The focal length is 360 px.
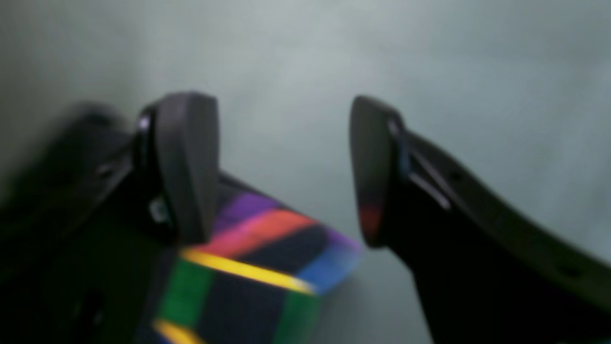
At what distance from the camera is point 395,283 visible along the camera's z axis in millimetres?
240

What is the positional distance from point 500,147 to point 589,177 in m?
0.060

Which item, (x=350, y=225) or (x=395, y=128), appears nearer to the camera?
(x=395, y=128)

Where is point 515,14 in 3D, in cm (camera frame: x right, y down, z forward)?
(16.9, -12.8, 29.2)

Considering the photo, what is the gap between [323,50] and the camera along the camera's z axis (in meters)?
0.285

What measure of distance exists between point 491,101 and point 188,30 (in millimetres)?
247

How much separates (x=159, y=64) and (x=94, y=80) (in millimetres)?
55

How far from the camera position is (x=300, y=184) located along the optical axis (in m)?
0.257

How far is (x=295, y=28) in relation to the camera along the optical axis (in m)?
0.290

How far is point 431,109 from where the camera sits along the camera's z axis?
272mm

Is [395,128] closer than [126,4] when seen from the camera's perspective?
Yes

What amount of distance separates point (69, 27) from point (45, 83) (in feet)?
0.183

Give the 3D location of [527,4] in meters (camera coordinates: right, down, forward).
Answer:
(0.181, -0.137, 0.295)

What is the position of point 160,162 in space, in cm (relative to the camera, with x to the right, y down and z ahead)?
(-3.3, -0.2, 8.0)

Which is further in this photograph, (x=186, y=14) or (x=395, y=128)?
(x=186, y=14)

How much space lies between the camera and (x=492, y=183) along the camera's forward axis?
10.16 inches

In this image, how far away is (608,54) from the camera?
0.926 ft

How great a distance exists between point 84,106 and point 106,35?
67 millimetres

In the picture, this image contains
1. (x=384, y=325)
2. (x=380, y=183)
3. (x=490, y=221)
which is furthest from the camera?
(x=384, y=325)

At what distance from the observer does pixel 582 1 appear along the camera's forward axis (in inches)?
11.58

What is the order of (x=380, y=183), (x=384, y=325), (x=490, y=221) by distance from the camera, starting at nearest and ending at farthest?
1. (x=490, y=221)
2. (x=380, y=183)
3. (x=384, y=325)

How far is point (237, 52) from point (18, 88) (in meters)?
0.186

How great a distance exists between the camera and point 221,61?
28.2cm
